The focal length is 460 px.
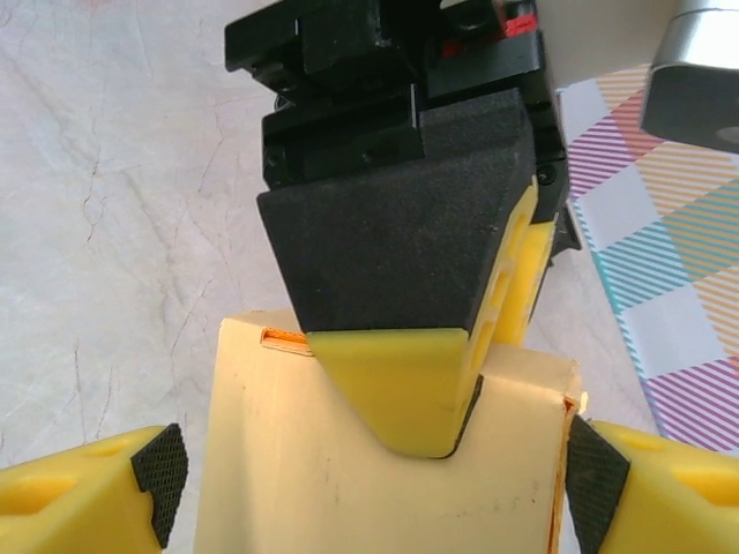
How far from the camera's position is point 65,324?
0.253m

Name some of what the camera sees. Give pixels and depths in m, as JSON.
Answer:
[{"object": "box", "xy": [346, 496], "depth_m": 0.115}]

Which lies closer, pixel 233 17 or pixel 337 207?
pixel 337 207

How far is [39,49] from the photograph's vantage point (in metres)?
0.320

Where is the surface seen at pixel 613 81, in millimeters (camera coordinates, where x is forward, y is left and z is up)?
(625, -347, 274)

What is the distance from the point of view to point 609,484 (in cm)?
7.6

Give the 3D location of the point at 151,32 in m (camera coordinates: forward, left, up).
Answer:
(0.378, 0.179, 0.207)

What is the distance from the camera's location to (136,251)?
29.2 centimetres

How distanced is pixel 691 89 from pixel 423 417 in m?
0.085

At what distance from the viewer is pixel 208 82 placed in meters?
0.385

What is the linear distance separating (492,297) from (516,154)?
0.028m

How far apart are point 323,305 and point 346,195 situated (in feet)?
0.076

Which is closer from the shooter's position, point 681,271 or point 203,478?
point 203,478

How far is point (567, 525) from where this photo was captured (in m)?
0.369

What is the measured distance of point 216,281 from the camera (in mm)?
311

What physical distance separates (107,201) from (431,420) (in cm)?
28.3

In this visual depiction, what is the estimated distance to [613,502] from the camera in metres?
0.075

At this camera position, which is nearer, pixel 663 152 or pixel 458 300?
pixel 458 300
